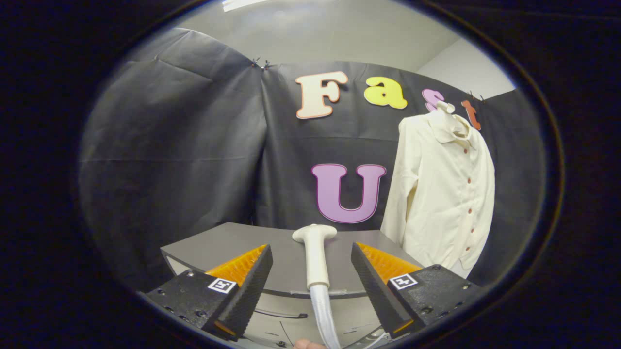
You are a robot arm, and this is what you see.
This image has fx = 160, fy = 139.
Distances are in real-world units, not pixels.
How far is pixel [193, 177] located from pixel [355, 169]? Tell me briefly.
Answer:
approx 609 mm
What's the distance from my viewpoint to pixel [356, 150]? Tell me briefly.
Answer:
Approximately 644 mm.
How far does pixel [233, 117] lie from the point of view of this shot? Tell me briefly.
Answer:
Depth: 530 mm.
